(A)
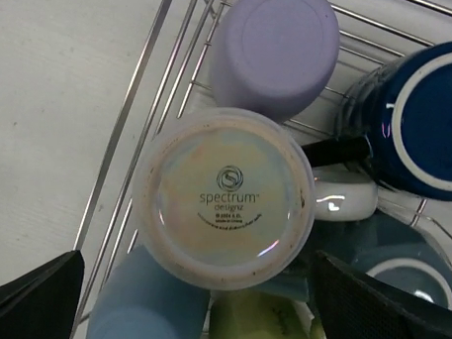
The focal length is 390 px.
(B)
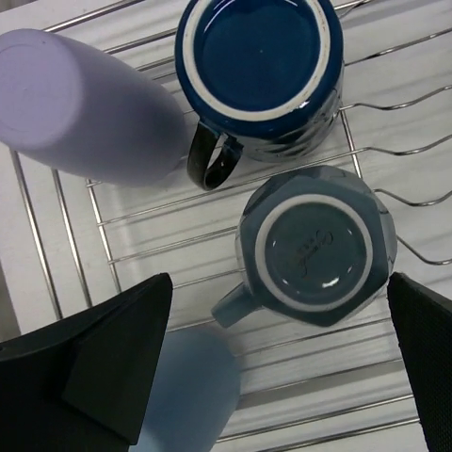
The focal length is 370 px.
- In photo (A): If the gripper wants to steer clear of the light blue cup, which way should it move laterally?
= right
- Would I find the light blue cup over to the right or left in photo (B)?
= right
